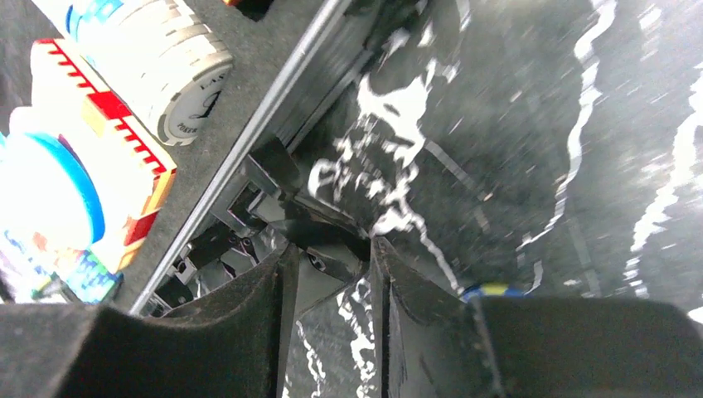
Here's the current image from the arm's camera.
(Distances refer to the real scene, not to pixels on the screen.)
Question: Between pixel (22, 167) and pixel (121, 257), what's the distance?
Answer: approx. 5.4 centimeters

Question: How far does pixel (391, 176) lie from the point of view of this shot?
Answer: approx. 15.2 centimeters

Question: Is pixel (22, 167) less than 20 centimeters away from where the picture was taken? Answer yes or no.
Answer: yes

